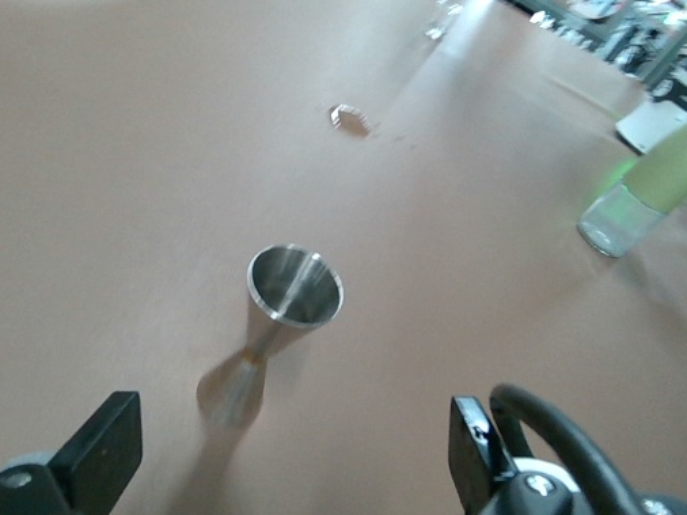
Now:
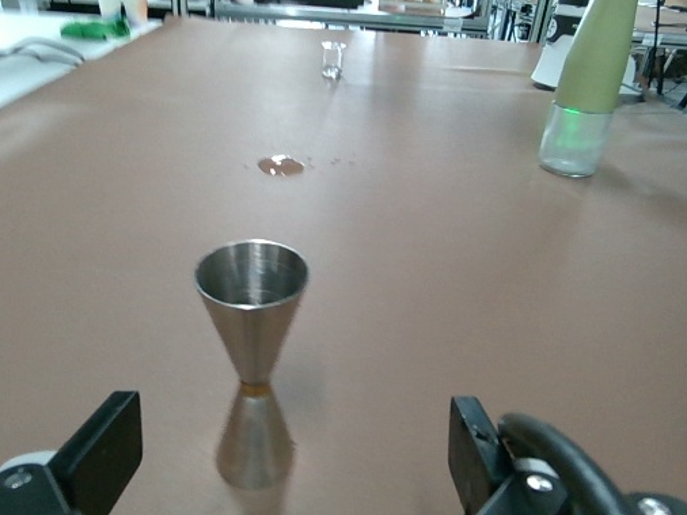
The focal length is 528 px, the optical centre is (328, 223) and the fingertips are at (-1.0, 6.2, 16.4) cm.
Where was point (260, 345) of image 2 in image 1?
[275, 340]
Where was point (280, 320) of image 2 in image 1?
[298, 333]
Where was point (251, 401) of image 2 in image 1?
[247, 365]
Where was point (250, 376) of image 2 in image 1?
[255, 348]
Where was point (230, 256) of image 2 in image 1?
[283, 255]
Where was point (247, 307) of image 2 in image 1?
[279, 317]
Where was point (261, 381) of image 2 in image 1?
[261, 355]
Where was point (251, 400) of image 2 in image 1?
[247, 364]
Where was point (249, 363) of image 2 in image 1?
[259, 341]
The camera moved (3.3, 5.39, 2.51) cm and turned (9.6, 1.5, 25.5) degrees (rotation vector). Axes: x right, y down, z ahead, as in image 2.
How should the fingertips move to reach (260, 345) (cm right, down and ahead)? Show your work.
Same point in image 1: (275, 340)
Lens distortion: small
Corrected for the turn = (275, 340) rotated by (-9.6, -1.5, -25.5) degrees = (337, 450)
Shift in y = 450 - 345 = 105 px
Pixels from centre = 450 - 223 = 227 px
Depth = (focal length * move down - pixels from centre * move ahead) / shift = (528 * 5.39 - 227 * 2.51) / 105 = (2845.92 - 569.77) / 105 = 2276.15 / 105 = 21.7 cm
Right of the camera = (x - centre x) * depth / focal length = (260 - 328) * 21.7 / 528 = -2.8 cm
Down from the camera = (y - centre y) * depth / focal length = (345 - 223) * 21.7 / 528 = 5.0 cm
From the fingertips = (right, down, depth) - fingertips = (-2.8, 5.0, 21.7) - (-1.0, 6.2, 16.4) = (-1.8, -1.2, 5.3) cm
Between the fingers? no
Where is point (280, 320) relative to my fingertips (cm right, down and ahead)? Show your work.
Same point in image 1: (298, 333)
Lens distortion: small
Corrected for the turn = (298, 333) rotated by (-9.6, -1.5, -25.5) degrees = (356, 432)
Shift in y = 432 - 320 = 112 px
Pixels from centre = 432 - 223 = 209 px
Depth = (focal length * move down - pixels from centre * move ahead) / shift = (528 * 5.39 - 209 * 2.51) / 112 = (2845.92 - 524.59) / 112 = 2321.33 / 112 = 20.7 cm
Right of the camera = (x - centre x) * depth / focal length = (280 - 328) * 20.7 / 528 = -1.9 cm
Down from the camera = (y - centre y) * depth / focal length = (320 - 223) * 20.7 / 528 = 3.8 cm
From the fingertips = (right, down, depth) - fingertips = (-1.9, 3.8, 20.7) - (-1.0, 6.2, 16.4) = (-0.9, -2.4, 4.3) cm
Between the fingers? no
